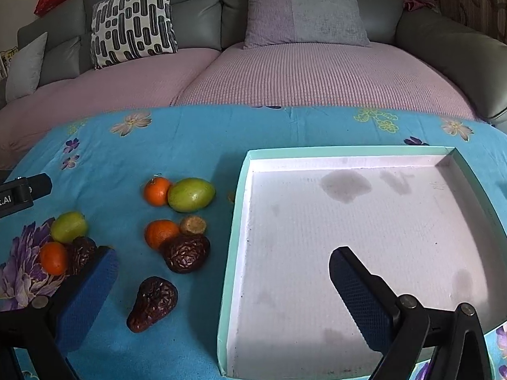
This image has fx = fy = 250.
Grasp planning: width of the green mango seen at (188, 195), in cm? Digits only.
3.6
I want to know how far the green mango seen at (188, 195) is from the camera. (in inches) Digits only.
10.1
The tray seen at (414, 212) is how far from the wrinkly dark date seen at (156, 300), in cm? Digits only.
26.3
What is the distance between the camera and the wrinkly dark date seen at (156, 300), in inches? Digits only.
6.8
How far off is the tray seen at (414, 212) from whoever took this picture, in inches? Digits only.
8.1
